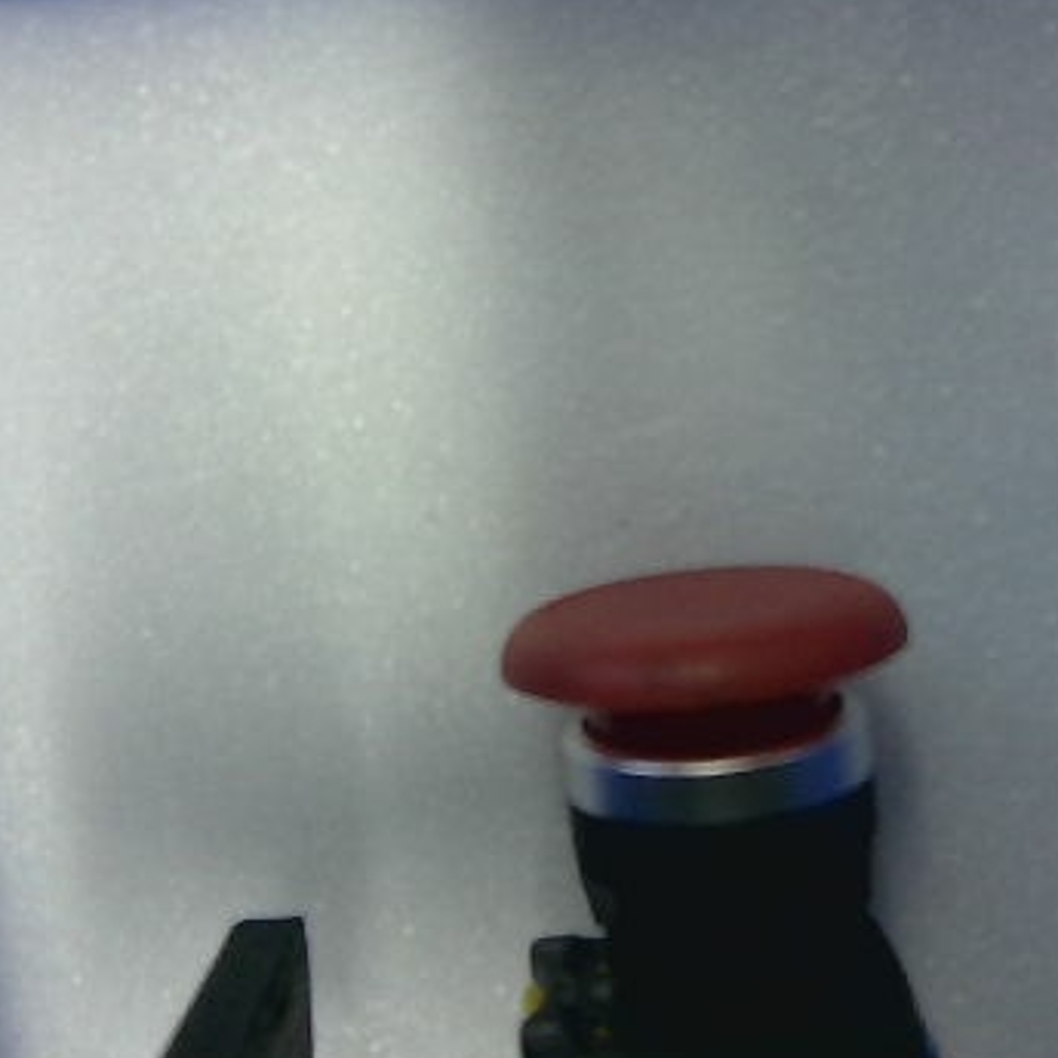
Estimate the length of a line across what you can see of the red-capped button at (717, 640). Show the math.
Physical size ≈ 3.8 cm
Edges: (502, 661), (906, 623)
Size in pixels = √((906 - 502)² + (661 - 623)²) = 406 px
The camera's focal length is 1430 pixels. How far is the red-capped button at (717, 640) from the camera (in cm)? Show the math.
Depth = focal length × physical size / size in pixels = 1430 × 3.8 / 406 = 13.4 cm
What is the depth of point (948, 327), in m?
0.156
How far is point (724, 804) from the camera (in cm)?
12.5
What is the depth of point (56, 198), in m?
0.156
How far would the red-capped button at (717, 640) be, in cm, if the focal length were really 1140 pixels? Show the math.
Depth = focal length × physical size / size in pixels = 1140 × 3.8 / 406 = 10.7 cm
